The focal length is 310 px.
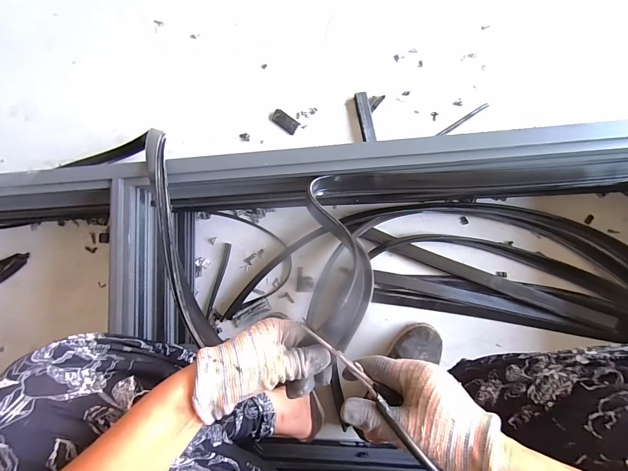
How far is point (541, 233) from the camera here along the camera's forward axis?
638mm

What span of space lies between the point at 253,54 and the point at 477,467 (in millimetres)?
849

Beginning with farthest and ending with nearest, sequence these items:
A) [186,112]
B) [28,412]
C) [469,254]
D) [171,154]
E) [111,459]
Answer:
[186,112] > [171,154] > [469,254] > [28,412] > [111,459]

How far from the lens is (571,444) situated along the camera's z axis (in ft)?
0.902

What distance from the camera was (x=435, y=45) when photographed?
701mm

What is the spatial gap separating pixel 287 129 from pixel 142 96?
1.895 feet

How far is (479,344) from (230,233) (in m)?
0.592

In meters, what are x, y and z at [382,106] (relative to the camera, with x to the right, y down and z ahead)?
(0.155, -0.293, 0.695)

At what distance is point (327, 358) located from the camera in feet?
0.916

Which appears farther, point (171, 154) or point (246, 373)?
point (171, 154)

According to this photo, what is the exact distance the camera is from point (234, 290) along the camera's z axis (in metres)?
0.697

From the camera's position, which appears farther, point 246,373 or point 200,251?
point 200,251

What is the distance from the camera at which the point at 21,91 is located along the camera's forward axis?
0.882 meters

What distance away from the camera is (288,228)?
2.311 ft

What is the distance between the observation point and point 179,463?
30.4 centimetres

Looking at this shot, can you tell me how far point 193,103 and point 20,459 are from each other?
2.575 ft

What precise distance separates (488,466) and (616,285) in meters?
0.591

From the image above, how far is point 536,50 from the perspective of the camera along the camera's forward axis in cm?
66.6

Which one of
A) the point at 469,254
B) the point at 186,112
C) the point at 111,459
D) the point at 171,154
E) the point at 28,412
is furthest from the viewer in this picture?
the point at 186,112

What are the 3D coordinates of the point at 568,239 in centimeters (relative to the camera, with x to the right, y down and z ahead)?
(52.0, 0.8, 62.6)

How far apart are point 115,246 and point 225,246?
0.242 meters

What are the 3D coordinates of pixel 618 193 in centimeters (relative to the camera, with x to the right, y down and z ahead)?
(62.8, -8.6, 63.2)

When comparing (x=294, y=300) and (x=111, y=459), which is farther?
(x=294, y=300)
